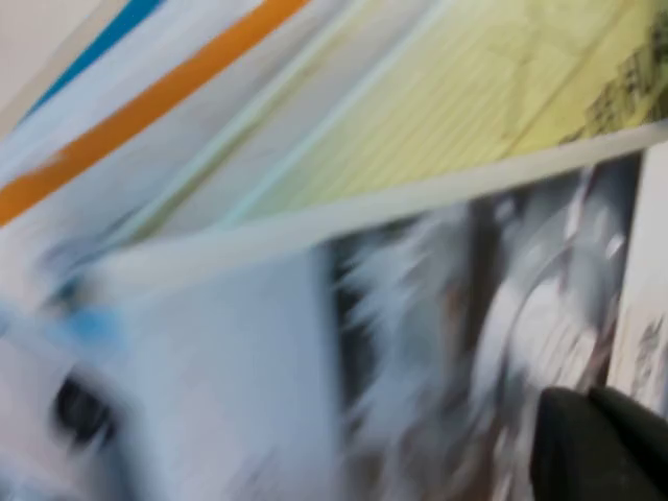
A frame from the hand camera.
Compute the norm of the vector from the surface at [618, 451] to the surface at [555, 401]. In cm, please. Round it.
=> Measured point to point, the surface at [618, 451] and the surface at [555, 401] are 2 cm apart.
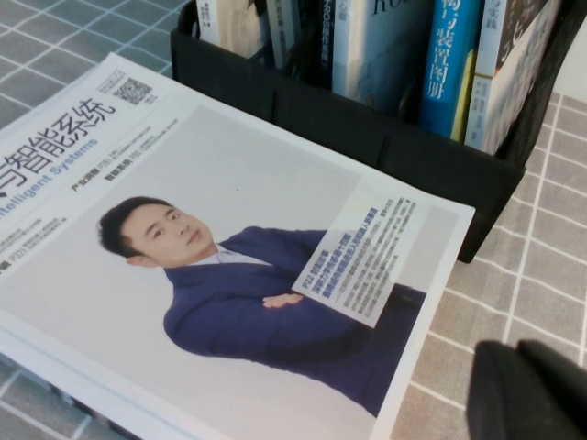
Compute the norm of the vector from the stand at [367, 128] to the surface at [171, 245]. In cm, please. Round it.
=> Measured point to point, the stand at [367, 128] and the surface at [171, 245] are 15 cm apart.
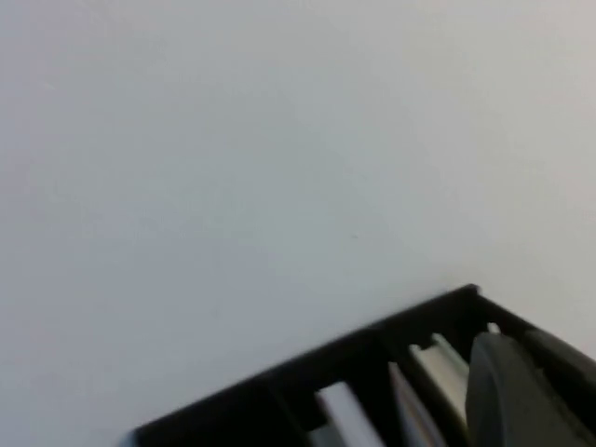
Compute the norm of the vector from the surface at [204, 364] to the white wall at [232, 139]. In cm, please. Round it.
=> Measured point to point, the surface at [204, 364] and the white wall at [232, 139] are 13 cm apart.
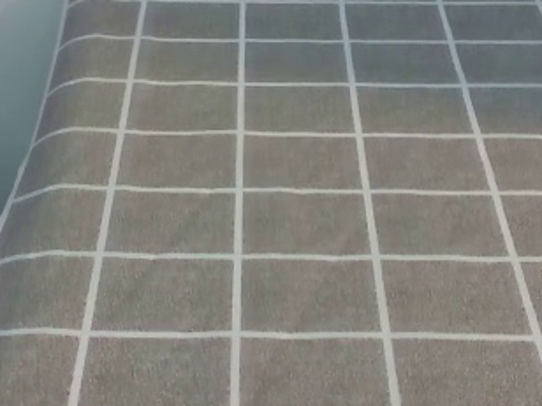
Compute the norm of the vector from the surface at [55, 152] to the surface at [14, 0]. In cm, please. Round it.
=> Measured point to point, the surface at [55, 152] and the surface at [14, 0] are 21 cm apart.
